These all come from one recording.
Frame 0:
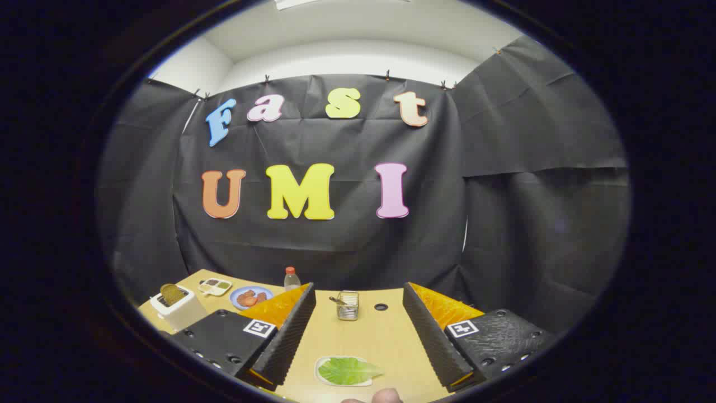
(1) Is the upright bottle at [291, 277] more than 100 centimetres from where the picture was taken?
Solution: No.
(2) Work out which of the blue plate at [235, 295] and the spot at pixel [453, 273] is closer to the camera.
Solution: The blue plate at [235, 295].
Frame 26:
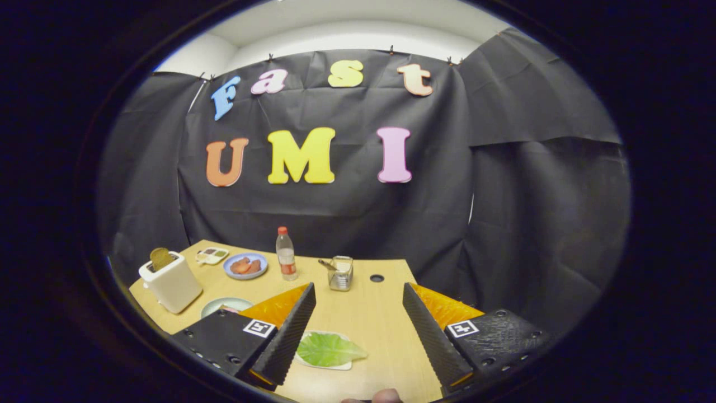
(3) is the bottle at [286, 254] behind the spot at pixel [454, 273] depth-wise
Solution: No.
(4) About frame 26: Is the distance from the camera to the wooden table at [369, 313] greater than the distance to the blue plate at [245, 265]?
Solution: No.
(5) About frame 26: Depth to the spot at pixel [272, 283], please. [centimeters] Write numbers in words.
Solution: Fifty-three centimetres.
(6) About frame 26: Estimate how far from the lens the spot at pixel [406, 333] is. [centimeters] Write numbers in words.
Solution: Thirty-three centimetres.
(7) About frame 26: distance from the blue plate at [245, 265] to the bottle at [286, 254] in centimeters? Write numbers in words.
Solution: Twenty-three centimetres.
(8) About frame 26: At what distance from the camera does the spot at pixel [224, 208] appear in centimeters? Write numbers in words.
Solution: Eighty-one centimetres.
